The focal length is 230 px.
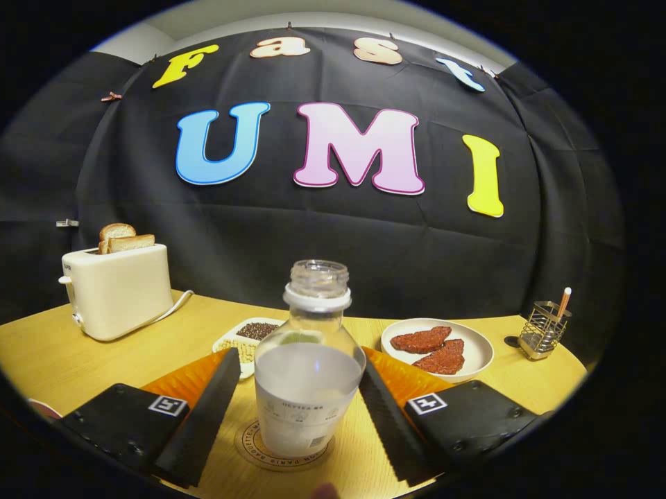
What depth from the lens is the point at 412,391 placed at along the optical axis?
3.35 inches

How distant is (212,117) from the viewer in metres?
0.510

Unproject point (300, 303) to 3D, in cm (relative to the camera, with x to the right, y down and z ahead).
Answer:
(-1.4, 2.7, 9.5)

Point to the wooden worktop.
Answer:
[58,360]

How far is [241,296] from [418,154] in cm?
65.0

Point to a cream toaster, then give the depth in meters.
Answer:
[116, 294], 0.223 meters

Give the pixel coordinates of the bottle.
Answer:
[307, 374]

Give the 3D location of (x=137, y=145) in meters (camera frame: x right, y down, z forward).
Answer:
(-0.691, -0.466, 0.512)

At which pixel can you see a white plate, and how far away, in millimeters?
(478, 346), 300 millimeters

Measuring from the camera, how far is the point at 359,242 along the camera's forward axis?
0.550m

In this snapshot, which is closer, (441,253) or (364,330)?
(364,330)

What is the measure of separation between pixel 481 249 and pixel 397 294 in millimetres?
294

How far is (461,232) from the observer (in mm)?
549

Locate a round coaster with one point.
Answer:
[283, 460]

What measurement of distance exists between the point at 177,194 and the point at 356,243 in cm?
53.5

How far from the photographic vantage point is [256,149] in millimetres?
524

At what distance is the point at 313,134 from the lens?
0.521 m

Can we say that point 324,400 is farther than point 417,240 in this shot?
No

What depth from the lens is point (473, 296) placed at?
570mm

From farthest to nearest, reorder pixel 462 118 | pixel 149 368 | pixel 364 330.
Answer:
pixel 462 118
pixel 364 330
pixel 149 368

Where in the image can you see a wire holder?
(544,329)

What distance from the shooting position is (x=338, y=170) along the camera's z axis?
1.744 ft

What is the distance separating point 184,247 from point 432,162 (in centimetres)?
74.5
